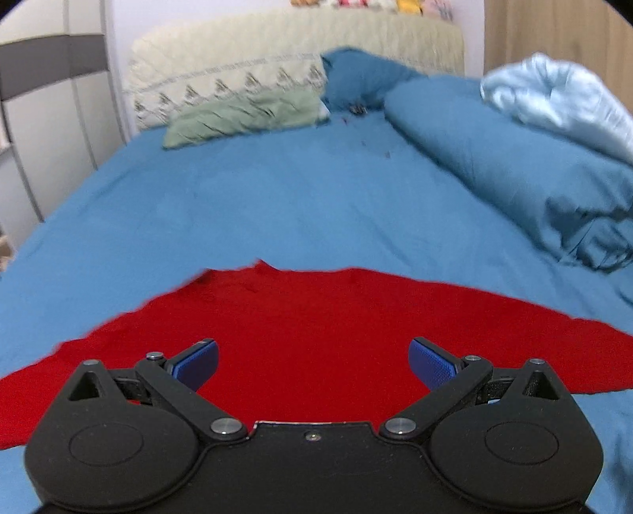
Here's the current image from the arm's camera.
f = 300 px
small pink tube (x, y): no small pink tube in view
pixel of the blue bed: (276, 205)
red sweater pixel: (316, 340)
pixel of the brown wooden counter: not found
the spot at (237, 407) range from camera: 10.4 inches
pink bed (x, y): no pink bed visible
